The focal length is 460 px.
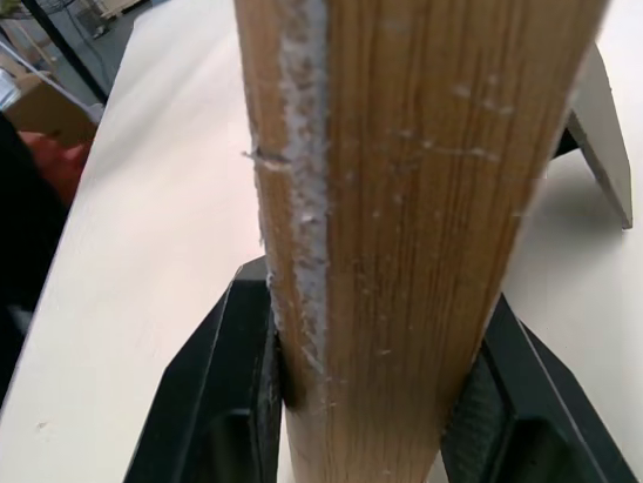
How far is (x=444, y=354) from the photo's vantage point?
6.0 cm

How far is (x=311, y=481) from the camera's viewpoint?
0.291 ft

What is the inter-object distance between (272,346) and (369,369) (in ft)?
0.050

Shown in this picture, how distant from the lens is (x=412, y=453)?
76 mm

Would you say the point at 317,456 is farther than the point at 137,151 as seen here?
No

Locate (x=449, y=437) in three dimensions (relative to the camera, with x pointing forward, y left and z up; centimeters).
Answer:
(7.4, -2.1, -3.1)

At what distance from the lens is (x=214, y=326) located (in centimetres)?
6.9

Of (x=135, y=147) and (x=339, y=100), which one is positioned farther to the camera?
(x=135, y=147)

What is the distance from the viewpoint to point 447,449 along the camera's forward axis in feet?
0.255

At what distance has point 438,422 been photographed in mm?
71

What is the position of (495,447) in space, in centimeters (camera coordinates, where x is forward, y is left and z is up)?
(6.0, -2.2, -2.6)

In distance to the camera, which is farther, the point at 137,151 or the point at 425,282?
the point at 137,151

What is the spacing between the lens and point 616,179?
4.72 inches

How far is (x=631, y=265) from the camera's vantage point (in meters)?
0.126

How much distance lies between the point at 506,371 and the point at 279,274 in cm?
3.2

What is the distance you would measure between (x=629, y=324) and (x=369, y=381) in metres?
0.090
